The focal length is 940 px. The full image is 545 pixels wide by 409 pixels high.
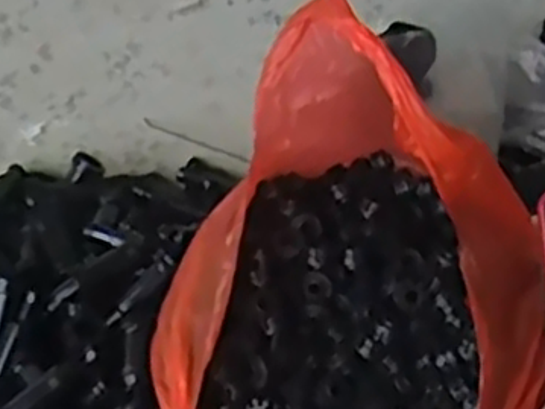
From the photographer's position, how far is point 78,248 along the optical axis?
0.653 metres

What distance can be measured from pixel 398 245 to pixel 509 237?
0.068 m

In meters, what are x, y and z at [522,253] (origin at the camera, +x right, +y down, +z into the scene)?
(0.152, 0.029, 0.555)

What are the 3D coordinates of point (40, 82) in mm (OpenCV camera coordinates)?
(-169, -89, 732)

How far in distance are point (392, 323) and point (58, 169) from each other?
348 millimetres

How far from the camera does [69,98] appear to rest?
2.444 ft

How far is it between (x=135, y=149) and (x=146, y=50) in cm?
8.1

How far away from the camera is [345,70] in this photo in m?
0.555

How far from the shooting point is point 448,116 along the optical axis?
29.44 inches

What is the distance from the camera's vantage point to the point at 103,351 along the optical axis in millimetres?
567

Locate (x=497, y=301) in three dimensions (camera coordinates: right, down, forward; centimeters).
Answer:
(12.7, 5.5, 51.8)

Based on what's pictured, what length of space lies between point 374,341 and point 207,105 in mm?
322

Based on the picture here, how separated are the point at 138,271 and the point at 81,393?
0.100 meters

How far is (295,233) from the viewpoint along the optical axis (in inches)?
22.02

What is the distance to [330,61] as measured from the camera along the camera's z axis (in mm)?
551

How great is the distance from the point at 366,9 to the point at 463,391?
422 millimetres

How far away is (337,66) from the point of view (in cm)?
55.2

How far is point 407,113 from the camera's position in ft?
1.670
